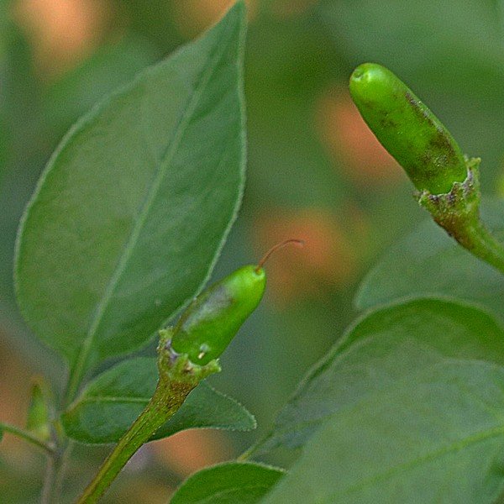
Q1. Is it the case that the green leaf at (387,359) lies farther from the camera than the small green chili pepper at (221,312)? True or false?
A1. true

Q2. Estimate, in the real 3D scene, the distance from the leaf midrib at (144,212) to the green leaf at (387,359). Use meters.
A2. 0.029 m

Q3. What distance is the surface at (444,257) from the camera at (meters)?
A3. 0.158 m

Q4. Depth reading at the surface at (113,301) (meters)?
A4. 0.149 m

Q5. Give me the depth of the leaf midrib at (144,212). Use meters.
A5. 0.148 m

